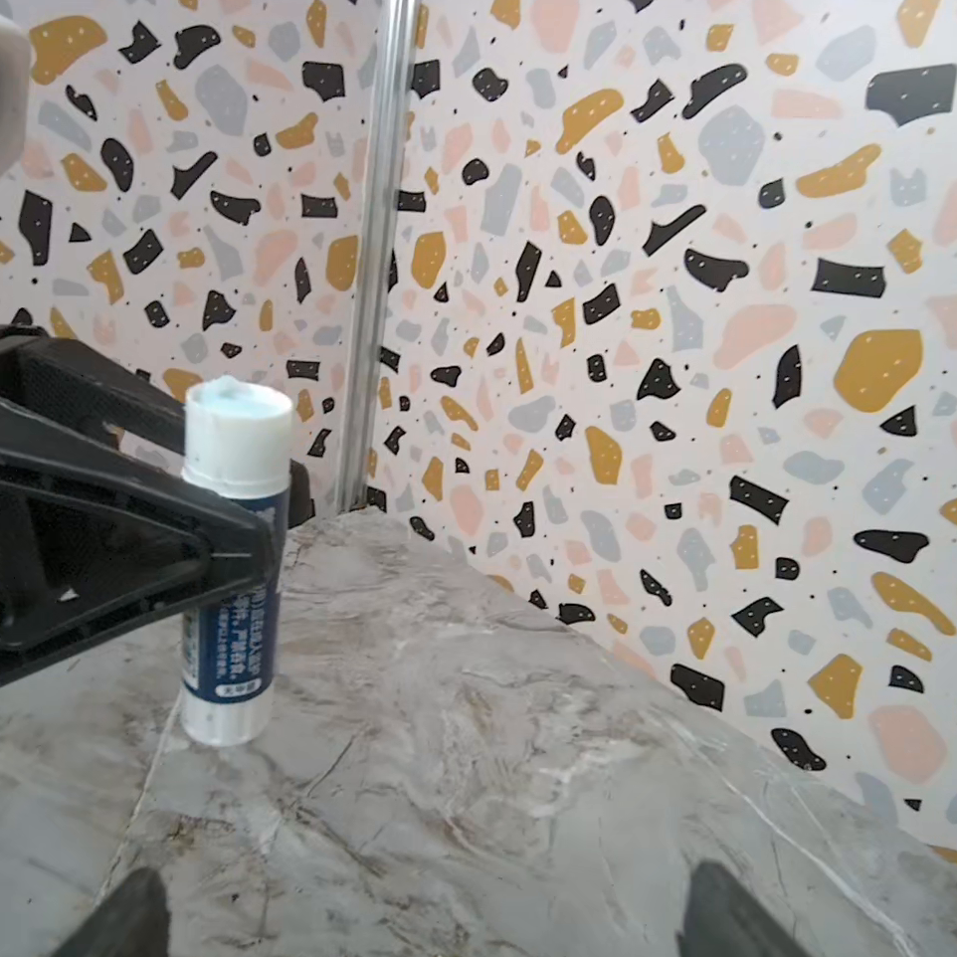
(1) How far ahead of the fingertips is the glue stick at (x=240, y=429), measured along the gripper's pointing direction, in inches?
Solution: 3.1 inches.
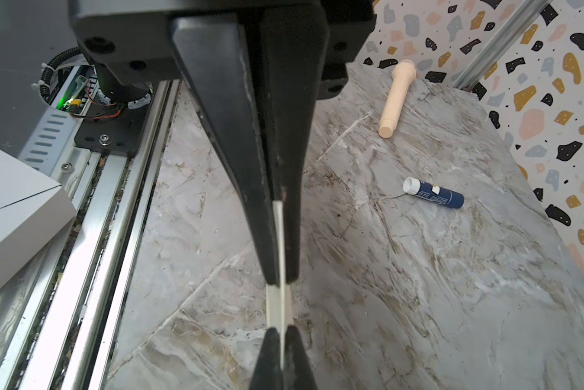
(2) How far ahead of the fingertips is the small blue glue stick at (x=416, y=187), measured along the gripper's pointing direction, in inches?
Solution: 13.6 inches.
